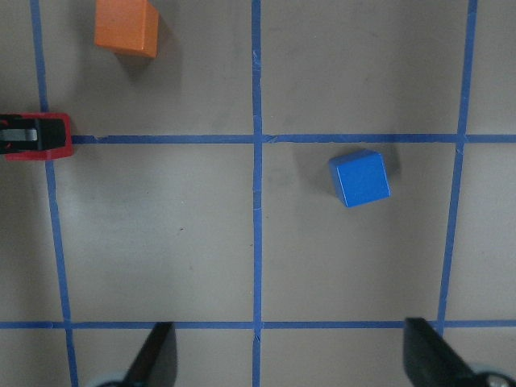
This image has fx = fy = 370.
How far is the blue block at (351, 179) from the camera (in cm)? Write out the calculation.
True span ≈ 5.4 cm
Opposite edges: (334, 184), (384, 171)
Span in the image = √((384 − 334)² + (184 − 171)²) = 52 px
Distance from the camera = focal length × true span ÷ span in the image = 370 × 5.4 ÷ 52 = 38.4 cm
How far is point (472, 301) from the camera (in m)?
0.478
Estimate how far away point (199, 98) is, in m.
0.426
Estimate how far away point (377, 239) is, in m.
0.461
